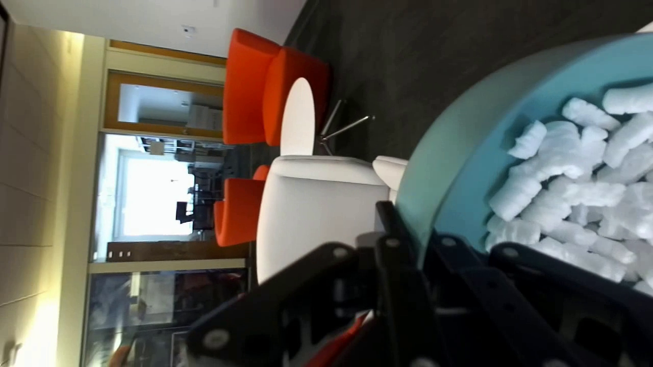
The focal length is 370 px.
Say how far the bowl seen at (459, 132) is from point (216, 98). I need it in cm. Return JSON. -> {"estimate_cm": 561.2}
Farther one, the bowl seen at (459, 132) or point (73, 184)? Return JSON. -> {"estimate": "point (73, 184)"}
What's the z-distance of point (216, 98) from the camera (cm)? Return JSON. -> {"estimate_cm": 535.4}
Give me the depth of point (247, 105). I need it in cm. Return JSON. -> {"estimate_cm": 312.0}
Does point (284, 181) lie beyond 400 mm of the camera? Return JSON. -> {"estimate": true}
